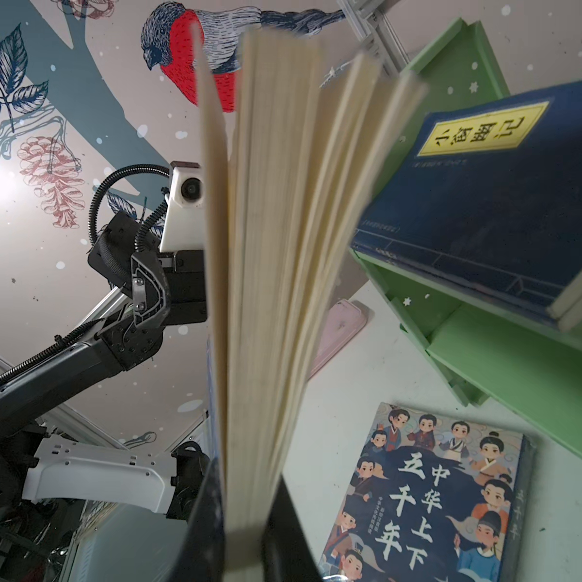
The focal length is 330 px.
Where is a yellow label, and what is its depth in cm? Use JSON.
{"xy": [495, 130], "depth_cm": 22.2}
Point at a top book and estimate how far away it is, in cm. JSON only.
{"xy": [541, 188], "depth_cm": 17.3}
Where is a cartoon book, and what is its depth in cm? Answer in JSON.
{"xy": [434, 502], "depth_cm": 35.6}
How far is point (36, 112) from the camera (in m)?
0.612
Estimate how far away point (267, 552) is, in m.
0.067
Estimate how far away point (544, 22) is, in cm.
44.3
